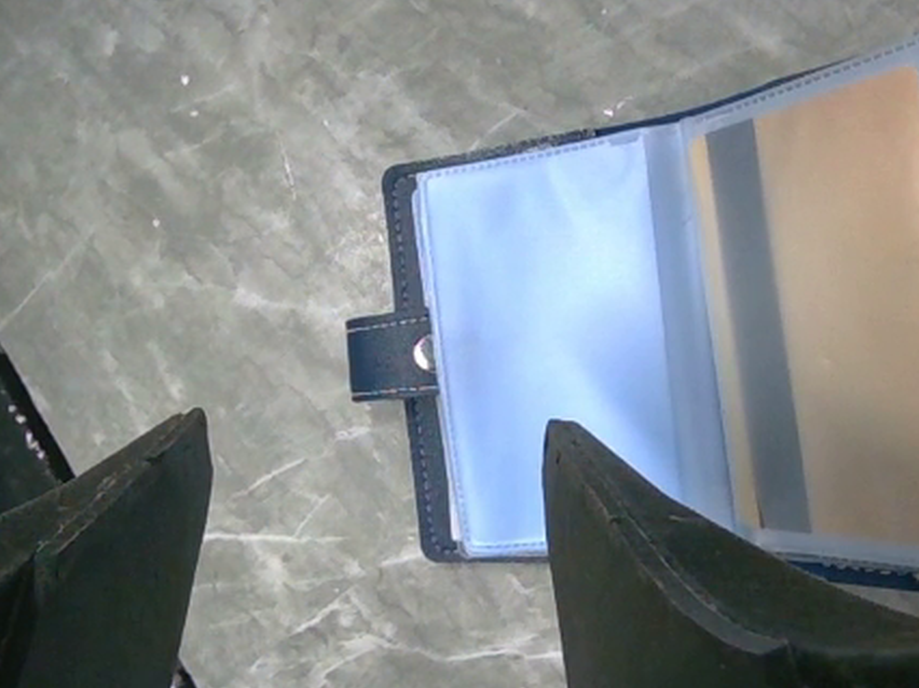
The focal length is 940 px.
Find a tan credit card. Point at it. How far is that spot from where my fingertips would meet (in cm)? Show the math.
Where the fingertips would meet: pixel (371, 439), depth ≈ 14.9 cm
Tan credit card: pixel (825, 249), depth ≈ 17.7 cm
Ahead = object depth - fingertip depth = 17.7 - 14.9 = 2.8 cm
Right of the fingertips ≈ 8.5 cm
Down from the fingertips ≈ -3.2 cm
Total distance = √(ahead² + right² + down²) = √(2.8² + 8.5² + (-3.2)²) = 9.5 cm
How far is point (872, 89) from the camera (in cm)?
16.6
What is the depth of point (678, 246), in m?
0.206
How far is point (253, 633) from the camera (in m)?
0.279
